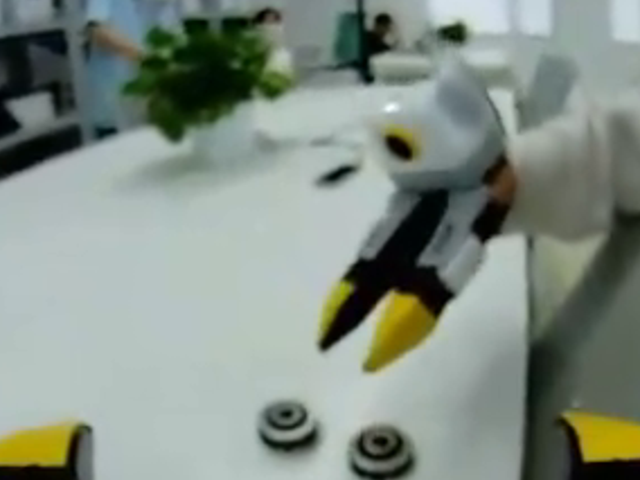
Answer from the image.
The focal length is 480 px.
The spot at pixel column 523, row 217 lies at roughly 344mm from the camera.
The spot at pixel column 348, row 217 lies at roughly 692mm from the camera.
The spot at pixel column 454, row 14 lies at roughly 4737mm from the camera.
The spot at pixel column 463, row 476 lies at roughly 280mm from the camera.
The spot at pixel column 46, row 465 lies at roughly 80mm from the camera.
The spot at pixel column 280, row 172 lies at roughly 918mm from the camera.
